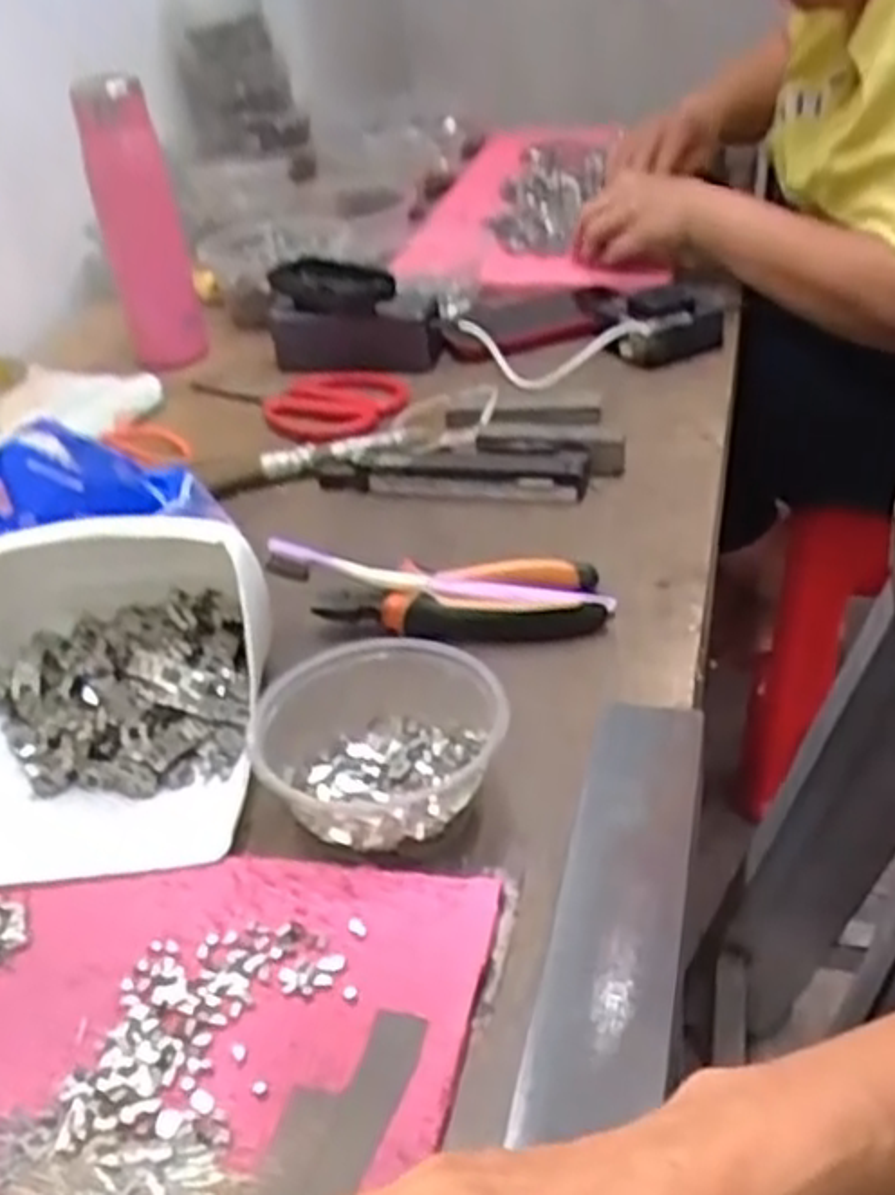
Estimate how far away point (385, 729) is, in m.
0.478
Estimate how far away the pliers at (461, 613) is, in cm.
61.8
